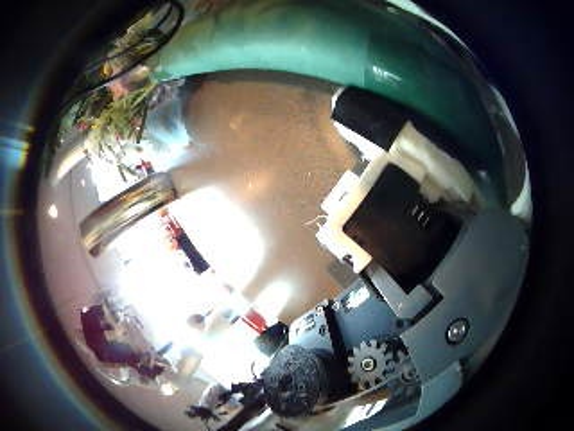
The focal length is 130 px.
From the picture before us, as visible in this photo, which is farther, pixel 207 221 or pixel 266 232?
pixel 207 221

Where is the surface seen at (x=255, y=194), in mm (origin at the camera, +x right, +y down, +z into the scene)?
(-22, -14, 108)

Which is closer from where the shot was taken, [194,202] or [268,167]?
[268,167]

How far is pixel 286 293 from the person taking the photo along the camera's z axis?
0.560ft

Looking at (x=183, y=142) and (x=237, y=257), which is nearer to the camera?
(x=183, y=142)

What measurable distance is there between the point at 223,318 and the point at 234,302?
7.4 cm

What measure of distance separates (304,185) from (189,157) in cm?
16.5

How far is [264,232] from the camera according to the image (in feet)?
0.415

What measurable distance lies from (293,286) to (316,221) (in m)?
0.102

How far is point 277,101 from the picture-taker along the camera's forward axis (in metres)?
0.060

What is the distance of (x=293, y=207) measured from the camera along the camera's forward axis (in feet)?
0.299

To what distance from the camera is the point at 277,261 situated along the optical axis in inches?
5.46

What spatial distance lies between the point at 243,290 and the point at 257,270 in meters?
0.193

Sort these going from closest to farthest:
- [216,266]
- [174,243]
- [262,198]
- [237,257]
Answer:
[262,198] < [237,257] < [216,266] < [174,243]

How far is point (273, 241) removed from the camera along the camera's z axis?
12.5 centimetres

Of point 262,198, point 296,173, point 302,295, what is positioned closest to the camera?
point 296,173

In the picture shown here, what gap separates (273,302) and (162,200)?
0.334 metres

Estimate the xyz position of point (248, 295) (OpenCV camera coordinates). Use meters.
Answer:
(-0.089, 0.217, 0.315)

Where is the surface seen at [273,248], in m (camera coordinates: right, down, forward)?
(-0.009, 0.036, 0.131)

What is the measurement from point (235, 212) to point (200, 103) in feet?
0.388

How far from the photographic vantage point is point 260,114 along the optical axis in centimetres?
7.0

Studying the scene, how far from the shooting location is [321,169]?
0.221ft

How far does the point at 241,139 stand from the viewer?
0.088 meters
